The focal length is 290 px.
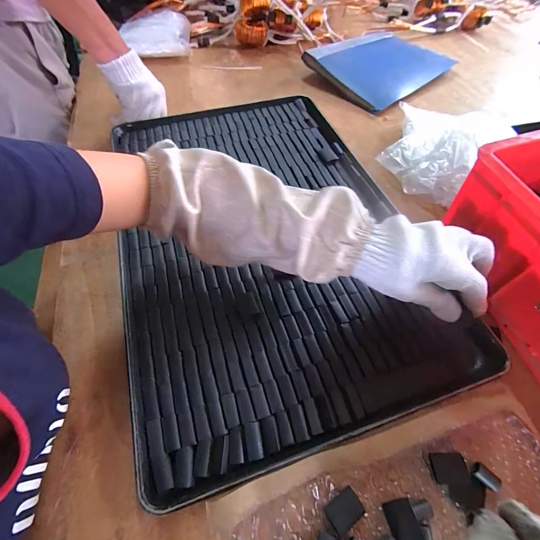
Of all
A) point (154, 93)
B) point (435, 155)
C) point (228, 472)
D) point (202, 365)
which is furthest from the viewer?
point (154, 93)

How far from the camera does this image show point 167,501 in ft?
0.81

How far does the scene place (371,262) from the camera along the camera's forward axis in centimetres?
25.9

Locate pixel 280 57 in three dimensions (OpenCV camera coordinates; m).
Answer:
(0.028, -0.556, 0.752)

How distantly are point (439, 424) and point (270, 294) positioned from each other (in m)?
0.22

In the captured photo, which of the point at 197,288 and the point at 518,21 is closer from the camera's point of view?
the point at 197,288

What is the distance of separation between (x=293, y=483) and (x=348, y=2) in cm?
119.7

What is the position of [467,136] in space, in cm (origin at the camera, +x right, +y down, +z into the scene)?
(31.3, -21.2, 45.7)

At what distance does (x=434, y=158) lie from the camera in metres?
0.47

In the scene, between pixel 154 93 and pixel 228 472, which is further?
pixel 154 93

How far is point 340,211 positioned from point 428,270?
0.304 feet

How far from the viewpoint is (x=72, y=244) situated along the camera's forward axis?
0.42 meters

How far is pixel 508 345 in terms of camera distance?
1.145 feet

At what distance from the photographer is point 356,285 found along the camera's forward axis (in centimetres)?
36.5

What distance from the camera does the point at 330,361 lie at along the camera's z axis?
0.32 m

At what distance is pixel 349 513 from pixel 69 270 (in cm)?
43.4

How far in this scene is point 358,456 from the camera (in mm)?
264

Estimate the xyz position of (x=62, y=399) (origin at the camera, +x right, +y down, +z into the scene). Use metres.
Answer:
(-0.180, 0.113, 0.249)

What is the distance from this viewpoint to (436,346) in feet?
1.08

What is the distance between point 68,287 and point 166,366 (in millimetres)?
190

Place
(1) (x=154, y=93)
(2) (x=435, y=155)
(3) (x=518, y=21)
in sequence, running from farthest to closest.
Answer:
(3) (x=518, y=21) → (1) (x=154, y=93) → (2) (x=435, y=155)

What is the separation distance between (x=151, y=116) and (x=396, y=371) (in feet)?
1.94
